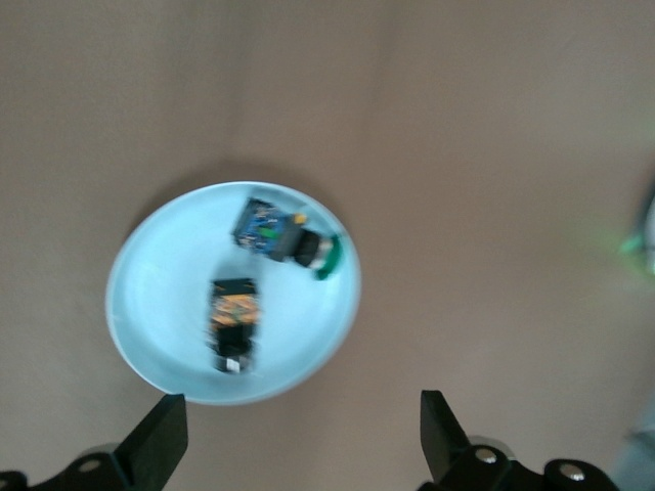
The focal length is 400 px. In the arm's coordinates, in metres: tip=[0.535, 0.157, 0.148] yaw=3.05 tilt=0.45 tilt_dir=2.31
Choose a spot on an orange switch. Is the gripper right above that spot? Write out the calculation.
Orange switch: at (232, 325)
Where the gripper would land: (245, 256)
Error right in the image ≈ -0.018 m
Error up in the image ≈ -0.040 m
Image right, in the arm's axes = (cos(yaw), sin(yaw)) = (cos(3.05), sin(3.05)) = (-0.996, 0.091)
Image up, in the arm's axes = (-sin(yaw), cos(yaw)) = (-0.091, -0.996)
Move = error right × image right + error up × image up = -0.018 × (-0.996, 0.091) + (-0.040) × (-0.091, -0.996) = (0.022, 0.038) m
New position = tip + move = (0.535, 0.157) + (0.022, 0.038) = (0.557, 0.195) m
Length of the move = √(0.022² + 0.038²) = 0.044 m
Lined up (within 0.02 m)? 0.044 ≥ 0.02, so no
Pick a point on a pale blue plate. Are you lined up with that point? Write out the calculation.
Pale blue plate: at (164, 297)
Where the gripper would land: (245, 256)
Error right in the image ≈ -0.063 m
Error up in the image ≈ -0.022 m
Image right, in the arm's axes = (cos(yaw), sin(yaw)) = (cos(3.05), sin(3.05)) = (-0.996, 0.091)
Image up, in the arm's axes = (-sin(yaw), cos(yaw)) = (-0.091, -0.996)
Move = error right × image right + error up × image up = -0.063 × (-0.996, 0.091) + (-0.022) × (-0.091, -0.996) = (0.065, 0.016) m
New position = tip + move = (0.535, 0.157) + (0.065, 0.016) = (0.600, 0.173) m
Length of the move = √(0.065² + 0.016²) = 0.067 m
Lined up (within 0.02 m)? 0.067 ≥ 0.02, so no
